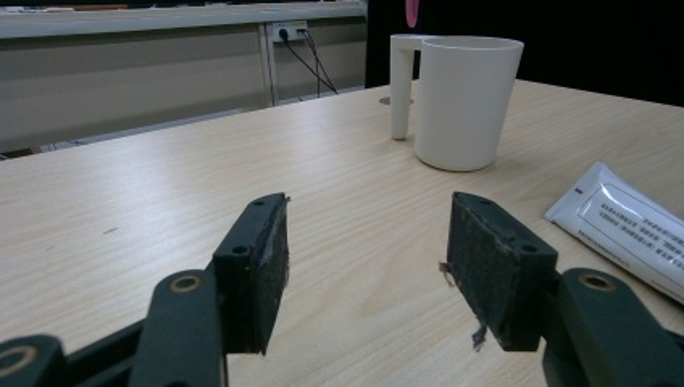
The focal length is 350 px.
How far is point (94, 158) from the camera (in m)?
0.330
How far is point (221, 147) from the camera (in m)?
0.349
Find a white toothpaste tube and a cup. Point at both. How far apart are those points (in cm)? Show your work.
White toothpaste tube: pixel (629, 226), depth ≈ 17.9 cm
Cup: pixel (463, 100), depth ≈ 25.9 cm
Gap across the image ≈ 10.4 cm
Depth gap = 25.9 - 17.9 = 8.0 cm
Straight-line distance = sqrt(gap across the image^2 + depth gap^2) = sqrt(10.4^2 + 8.0^2) = 13.1 cm
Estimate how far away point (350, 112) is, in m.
0.440
